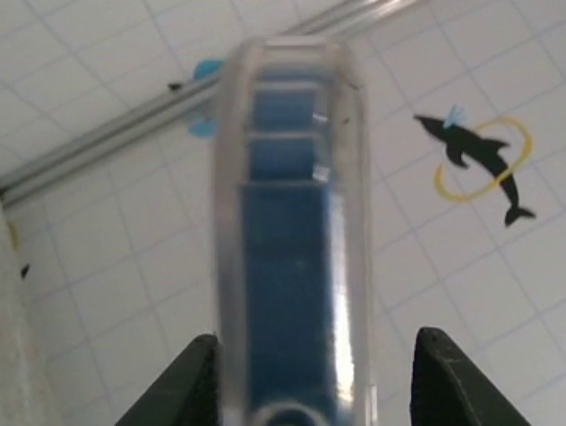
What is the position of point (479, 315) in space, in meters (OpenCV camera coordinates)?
(0.226, 0.117, 0.708)

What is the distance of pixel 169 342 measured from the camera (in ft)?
2.508

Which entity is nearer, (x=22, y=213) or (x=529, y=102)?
(x=529, y=102)

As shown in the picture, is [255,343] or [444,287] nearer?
[255,343]

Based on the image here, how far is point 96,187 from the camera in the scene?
0.835 metres

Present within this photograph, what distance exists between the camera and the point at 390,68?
2.632ft

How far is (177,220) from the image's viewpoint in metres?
0.803

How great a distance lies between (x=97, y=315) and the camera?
789mm

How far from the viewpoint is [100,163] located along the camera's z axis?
0.837 meters

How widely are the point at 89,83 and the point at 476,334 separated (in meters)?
0.539

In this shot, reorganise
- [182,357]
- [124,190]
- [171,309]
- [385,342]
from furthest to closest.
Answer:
[124,190] > [171,309] > [385,342] > [182,357]

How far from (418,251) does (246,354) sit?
2.209 feet

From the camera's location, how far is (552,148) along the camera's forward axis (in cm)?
73.9

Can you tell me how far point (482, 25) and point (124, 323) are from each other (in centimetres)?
60.3

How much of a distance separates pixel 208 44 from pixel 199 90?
0.238 ft

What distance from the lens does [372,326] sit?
0.725 metres

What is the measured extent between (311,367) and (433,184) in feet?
2.284

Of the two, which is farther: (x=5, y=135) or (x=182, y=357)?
(x=5, y=135)

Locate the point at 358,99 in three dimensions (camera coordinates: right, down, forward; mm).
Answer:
(101, -150, 800)

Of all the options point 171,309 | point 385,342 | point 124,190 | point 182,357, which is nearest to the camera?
point 182,357

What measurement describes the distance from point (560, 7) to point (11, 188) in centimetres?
77.1

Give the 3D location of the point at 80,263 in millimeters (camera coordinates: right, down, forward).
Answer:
(-260, 64, 811)

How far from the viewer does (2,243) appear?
736 millimetres
